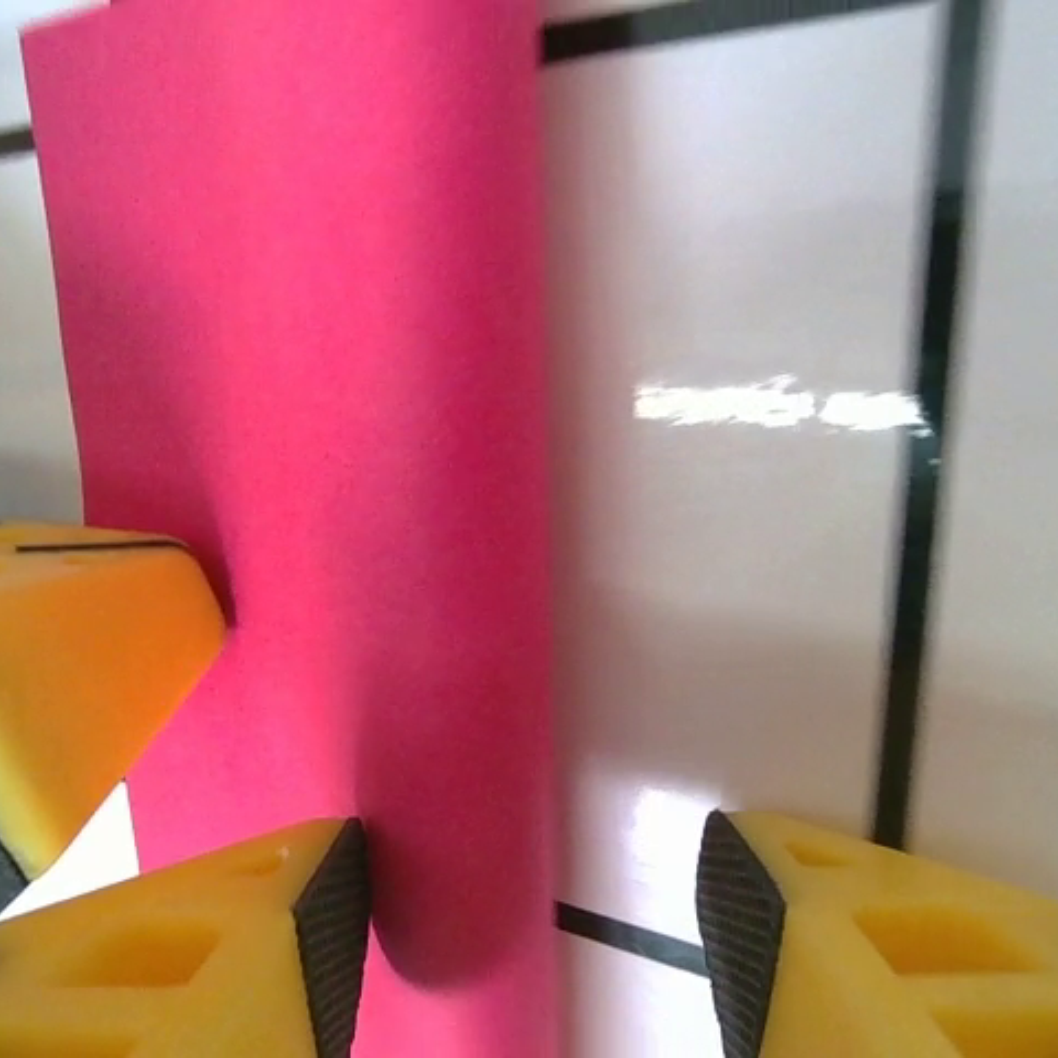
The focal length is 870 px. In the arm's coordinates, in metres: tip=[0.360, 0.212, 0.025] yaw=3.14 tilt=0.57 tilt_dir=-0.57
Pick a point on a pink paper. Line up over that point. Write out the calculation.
Pink paper: pixel (294, 214)
Where the gripper would land: (585, 809)
Gap right in the image ≈ -0.030 m
Gap up in the image ≈ 0.069 m
Image right, in the arm's axes = (cos(yaw), sin(yaw)) = (cos(3.14), sin(3.14)) = (-1.000, 0.002)
Image up, in the arm's axes = (-sin(yaw), cos(yaw)) = (-0.002, -1.000)
Move = gap right · image right + gap up · image up = -0.030 · (-1.000, 0.002) + 0.069 · (-0.002, -1.000) = (0.030, -0.069) m
Goal = tip + move = (0.360, 0.212) + (0.030, -0.069) = (0.390, 0.143) m
Length of the move = √(0.030² + (-0.069)²) = 0.075 m
Lined up already (within 0.02 m)? 0.075 ≥ 0.02, so no
